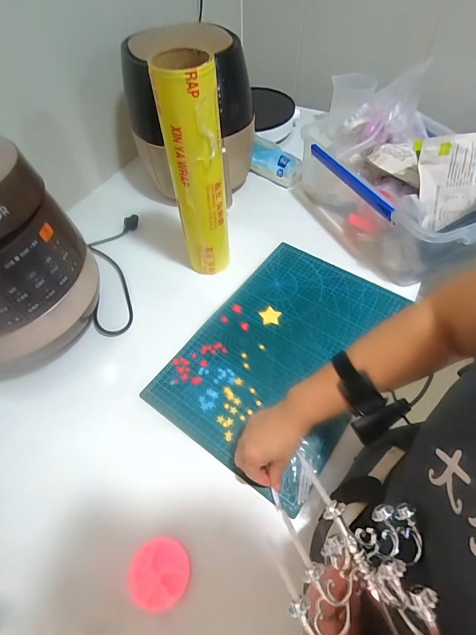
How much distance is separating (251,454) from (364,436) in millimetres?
141

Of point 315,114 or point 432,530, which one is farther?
point 315,114

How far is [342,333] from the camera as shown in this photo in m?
0.62

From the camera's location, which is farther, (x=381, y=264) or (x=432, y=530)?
(x=381, y=264)

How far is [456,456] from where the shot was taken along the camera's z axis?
0.23 meters

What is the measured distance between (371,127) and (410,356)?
59.0 cm

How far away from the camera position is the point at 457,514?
21.7cm

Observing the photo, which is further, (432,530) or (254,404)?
(254,404)

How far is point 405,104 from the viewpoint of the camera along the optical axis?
743 millimetres

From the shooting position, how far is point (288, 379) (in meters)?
0.56

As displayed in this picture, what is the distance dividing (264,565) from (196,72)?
0.63 meters

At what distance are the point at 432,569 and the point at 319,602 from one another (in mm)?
82

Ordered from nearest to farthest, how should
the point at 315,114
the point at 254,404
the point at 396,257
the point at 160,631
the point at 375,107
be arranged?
the point at 160,631, the point at 254,404, the point at 396,257, the point at 375,107, the point at 315,114

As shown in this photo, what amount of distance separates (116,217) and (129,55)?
0.35 meters

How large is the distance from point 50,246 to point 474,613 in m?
0.58

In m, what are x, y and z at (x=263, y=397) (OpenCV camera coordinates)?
(0.042, 0.130, 0.548)

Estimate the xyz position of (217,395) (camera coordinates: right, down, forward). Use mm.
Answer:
(-34, 128, 551)

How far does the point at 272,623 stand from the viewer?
1.319ft

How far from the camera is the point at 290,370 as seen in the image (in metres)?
0.58

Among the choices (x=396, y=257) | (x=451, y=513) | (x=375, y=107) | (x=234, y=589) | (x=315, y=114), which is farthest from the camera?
(x=315, y=114)

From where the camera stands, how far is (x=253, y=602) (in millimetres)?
410

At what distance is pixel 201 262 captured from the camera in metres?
0.69

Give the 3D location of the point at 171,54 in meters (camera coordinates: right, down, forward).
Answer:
(-0.094, -0.372, 0.474)
